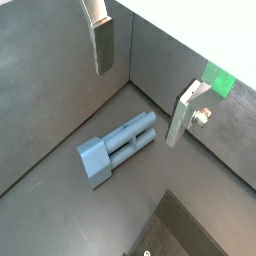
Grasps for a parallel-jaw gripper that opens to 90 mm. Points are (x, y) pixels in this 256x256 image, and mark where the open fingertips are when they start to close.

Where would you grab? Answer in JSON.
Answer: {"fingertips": [[78, 169], [110, 147]]}

